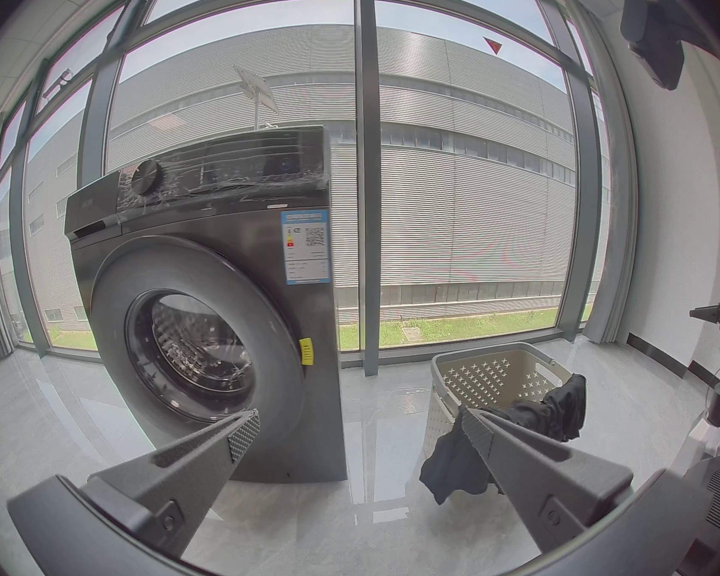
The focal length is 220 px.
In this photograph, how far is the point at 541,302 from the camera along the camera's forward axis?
4.069ft

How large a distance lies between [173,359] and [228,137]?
48.1cm

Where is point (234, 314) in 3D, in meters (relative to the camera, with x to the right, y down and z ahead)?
(-0.189, 0.038, 0.302)

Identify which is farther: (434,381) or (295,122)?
(295,122)

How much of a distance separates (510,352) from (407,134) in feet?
3.131

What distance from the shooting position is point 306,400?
1.283ft

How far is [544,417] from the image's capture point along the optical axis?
1.082ft

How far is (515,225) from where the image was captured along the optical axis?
1.057 meters

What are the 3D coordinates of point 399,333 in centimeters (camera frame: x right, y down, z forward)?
(21.2, 24.0, 114.3)

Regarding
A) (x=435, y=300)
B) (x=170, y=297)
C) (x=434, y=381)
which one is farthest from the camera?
(x=435, y=300)

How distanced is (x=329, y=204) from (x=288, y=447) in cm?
52.3

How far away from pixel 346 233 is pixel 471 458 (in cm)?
87.9

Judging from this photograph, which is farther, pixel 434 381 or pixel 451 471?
pixel 434 381

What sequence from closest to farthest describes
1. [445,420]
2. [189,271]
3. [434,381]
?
[189,271], [445,420], [434,381]

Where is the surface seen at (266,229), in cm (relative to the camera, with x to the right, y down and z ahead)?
(-13.4, -8.5, 29.9)

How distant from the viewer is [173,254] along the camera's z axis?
25.6 cm

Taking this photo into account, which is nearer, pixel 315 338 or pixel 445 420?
pixel 315 338

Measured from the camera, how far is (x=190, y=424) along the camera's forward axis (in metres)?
0.378

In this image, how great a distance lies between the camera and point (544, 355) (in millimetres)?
522

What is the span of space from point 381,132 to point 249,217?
84.8 centimetres

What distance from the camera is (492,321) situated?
3.978ft

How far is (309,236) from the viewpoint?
31.1 cm

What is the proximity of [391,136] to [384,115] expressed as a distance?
102 mm
